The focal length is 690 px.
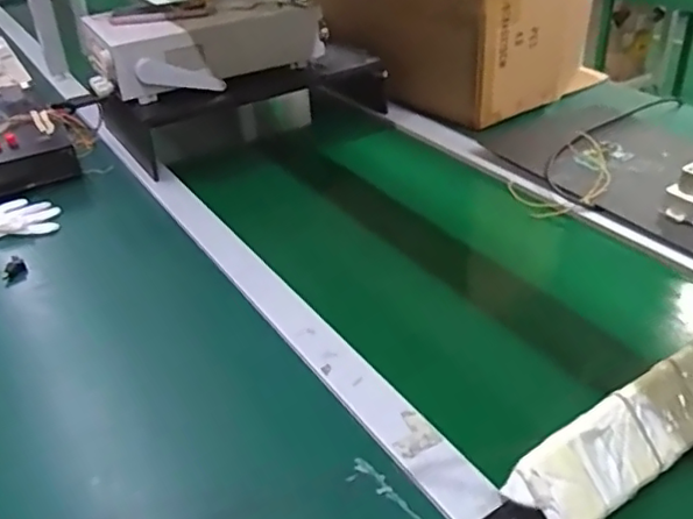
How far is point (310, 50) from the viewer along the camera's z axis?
1.163 meters

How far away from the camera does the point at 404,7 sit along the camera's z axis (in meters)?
1.173

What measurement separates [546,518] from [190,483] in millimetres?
440

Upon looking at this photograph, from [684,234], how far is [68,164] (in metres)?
0.904

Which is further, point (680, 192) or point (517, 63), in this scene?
point (517, 63)

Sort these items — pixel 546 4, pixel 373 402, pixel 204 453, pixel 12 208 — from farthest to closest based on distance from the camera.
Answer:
1. pixel 546 4
2. pixel 12 208
3. pixel 204 453
4. pixel 373 402

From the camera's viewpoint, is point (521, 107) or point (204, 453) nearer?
point (204, 453)

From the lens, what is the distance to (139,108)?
1.067 meters

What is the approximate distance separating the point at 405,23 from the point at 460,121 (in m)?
0.194

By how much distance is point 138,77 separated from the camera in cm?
102.4

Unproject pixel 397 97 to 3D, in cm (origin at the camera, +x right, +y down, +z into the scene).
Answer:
(9.4, -29.9, 125.7)

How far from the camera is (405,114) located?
1.247 meters

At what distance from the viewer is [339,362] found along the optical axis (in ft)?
2.324

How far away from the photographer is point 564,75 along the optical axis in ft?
4.074

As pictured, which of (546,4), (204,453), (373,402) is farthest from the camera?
(546,4)

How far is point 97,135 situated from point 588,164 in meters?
0.816

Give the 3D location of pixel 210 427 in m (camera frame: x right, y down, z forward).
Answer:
(-0.164, 0.203, 0.828)

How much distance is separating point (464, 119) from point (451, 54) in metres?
0.112

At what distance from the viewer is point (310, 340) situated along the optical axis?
29.30 inches

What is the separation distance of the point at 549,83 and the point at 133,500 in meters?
0.956

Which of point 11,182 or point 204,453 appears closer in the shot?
point 204,453

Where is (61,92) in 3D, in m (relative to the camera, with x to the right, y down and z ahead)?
(-0.593, -0.347, 1.412)

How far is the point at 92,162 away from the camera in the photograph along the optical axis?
3.804ft
